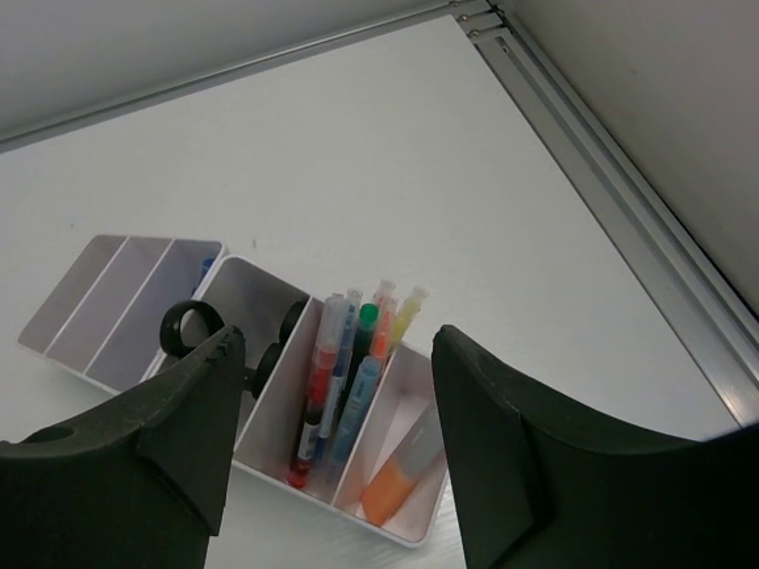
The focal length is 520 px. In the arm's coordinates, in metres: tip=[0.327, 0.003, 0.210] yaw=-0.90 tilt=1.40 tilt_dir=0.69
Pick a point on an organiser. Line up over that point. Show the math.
Organiser: at (96, 325)
Going straight down, the gripper lands at: (386, 463)
Offset right in the picture ≈ -0.174 m
Offset up in the picture ≈ 0.078 m
Picture right, in the arm's axes = (cos(yaw), sin(yaw)) = (cos(-0.90), sin(-0.90)) = (0.622, -0.783)
Picture up, in the arm's axes = (-sin(yaw), cos(yaw)) = (0.783, 0.622)
Move = offset right × picture right + offset up × picture up = -0.174 × (0.622, -0.783) + 0.078 × (0.783, 0.622) = (-0.047, 0.185) m
New position = tip + move = (0.327, 0.003) + (-0.047, 0.185) = (0.280, 0.188) m
Distance to move = √((-0.047)² + 0.185²) = 0.191 m
Lined up before moving (within 0.02 m)? 0.191 ≥ 0.02, so no
